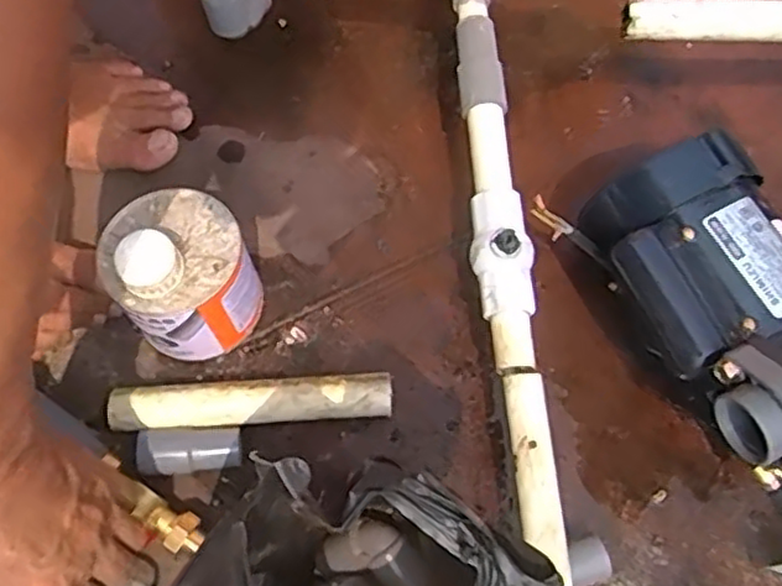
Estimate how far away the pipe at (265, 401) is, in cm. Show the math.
Opposite edges: (106, 410), (391, 394)
Real size ≈ 21.5 cm
Size in the image = sqrt((391 - 106)^2 + (410 - 394)^2) = 285 px
Focal length ≈ 740 px
Distance from the camera = focal length * real size / size in the image = 740 * 21.5 / 285 = 55.8 cm
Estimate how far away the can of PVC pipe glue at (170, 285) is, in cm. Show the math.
Opposite edges: (179, 187), (179, 360)
Real size ≈ 12.8 cm
Size in the image = 360 - 187 = 173 px
Distance from the camera = focal length * real size / size in the image = 740 * 12.8 / 173 = 54.8 cm
